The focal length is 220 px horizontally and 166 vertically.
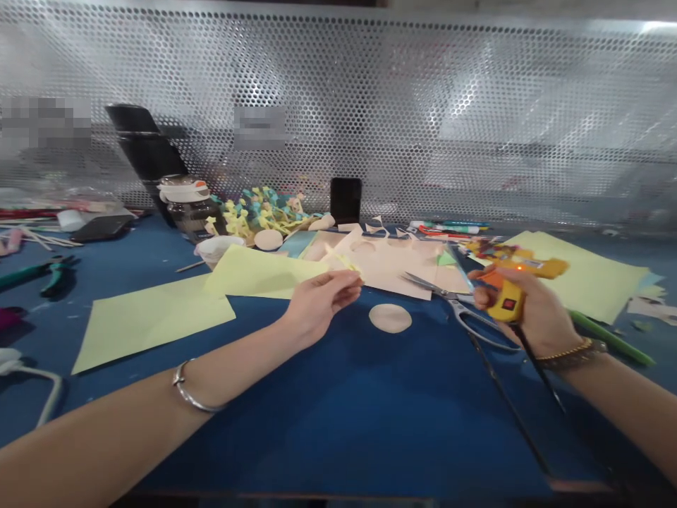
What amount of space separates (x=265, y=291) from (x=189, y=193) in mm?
288

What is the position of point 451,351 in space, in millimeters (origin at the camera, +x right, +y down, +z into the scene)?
(135, 153, 257)

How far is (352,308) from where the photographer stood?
0.32m

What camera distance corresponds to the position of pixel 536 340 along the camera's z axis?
215 mm

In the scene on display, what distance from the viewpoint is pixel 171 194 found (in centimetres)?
42.4

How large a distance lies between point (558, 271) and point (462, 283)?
0.519 feet

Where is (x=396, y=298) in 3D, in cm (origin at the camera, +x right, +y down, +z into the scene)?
(9.0, 9.1, 33.9)

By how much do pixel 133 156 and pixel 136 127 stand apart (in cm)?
6.7

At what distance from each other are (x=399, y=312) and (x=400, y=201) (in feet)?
1.40

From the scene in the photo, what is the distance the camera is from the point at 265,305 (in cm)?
34.8

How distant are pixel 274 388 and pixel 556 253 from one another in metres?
0.63

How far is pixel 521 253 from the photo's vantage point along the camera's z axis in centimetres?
24.8

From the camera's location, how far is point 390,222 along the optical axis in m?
0.61

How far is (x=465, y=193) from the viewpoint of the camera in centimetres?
61.5

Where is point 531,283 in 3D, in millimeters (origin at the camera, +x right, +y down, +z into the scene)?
(200, 40, 219)

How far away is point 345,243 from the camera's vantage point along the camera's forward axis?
0.49m

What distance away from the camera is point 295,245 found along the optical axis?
0.49 metres
